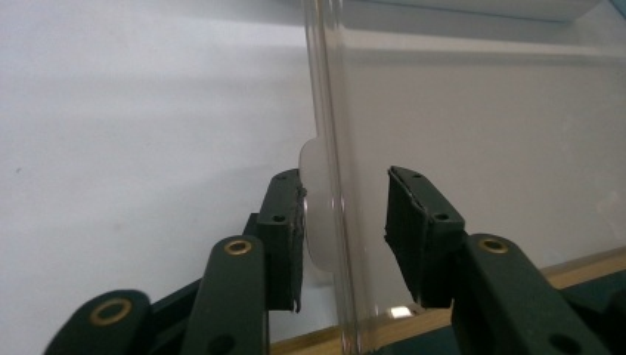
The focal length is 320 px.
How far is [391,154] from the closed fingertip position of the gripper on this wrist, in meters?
0.06

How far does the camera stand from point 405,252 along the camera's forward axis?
0.09m

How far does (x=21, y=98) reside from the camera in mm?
116

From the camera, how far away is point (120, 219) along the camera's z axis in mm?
107

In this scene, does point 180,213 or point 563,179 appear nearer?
point 180,213

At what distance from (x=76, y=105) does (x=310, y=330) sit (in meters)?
0.12

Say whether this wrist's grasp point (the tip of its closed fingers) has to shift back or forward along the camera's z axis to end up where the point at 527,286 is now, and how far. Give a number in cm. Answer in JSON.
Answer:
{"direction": "back", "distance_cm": 5.6}

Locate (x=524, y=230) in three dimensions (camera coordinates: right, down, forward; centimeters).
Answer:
(11.1, 2.8, 16.7)

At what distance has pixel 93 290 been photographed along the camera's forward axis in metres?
0.10

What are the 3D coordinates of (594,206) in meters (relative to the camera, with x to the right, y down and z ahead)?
(0.166, 0.017, 0.188)

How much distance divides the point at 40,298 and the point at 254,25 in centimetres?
14.3

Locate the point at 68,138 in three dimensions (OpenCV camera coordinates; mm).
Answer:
(-88, -14, 114)

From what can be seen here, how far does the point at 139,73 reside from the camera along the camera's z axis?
0.441 ft

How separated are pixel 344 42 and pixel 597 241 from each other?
0.18 metres

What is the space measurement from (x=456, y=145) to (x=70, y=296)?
0.589ft

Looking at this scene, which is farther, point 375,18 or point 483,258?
point 375,18

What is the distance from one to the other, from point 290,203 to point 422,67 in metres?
0.15

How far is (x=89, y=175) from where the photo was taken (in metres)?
0.11

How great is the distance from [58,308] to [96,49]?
0.10 m

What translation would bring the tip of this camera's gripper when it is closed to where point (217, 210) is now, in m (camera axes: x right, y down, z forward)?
(-0.045, 0.005, 0.004)

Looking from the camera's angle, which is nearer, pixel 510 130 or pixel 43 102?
pixel 43 102

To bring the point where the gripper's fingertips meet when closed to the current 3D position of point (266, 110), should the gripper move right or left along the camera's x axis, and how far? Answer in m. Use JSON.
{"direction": "left", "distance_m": 0.031}

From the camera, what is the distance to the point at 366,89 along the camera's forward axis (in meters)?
0.17

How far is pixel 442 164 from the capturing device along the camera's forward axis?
6.63 inches

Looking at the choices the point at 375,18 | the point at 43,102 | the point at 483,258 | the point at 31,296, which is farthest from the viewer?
the point at 375,18

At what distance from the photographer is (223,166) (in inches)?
4.93

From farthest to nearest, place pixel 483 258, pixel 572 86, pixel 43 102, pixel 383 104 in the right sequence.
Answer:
pixel 572 86 → pixel 383 104 → pixel 43 102 → pixel 483 258
